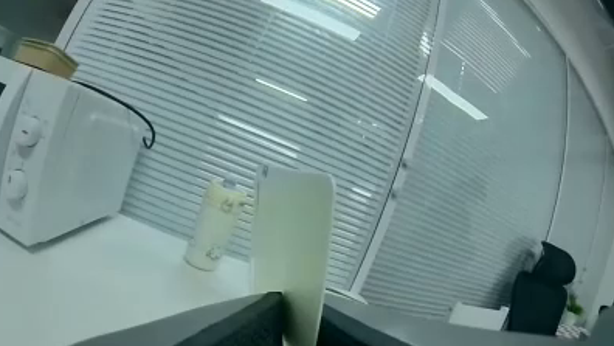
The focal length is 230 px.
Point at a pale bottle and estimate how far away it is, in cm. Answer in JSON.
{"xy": [217, 225], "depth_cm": 45.2}
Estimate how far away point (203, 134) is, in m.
0.588
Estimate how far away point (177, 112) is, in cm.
57.5
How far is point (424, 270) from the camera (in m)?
0.708
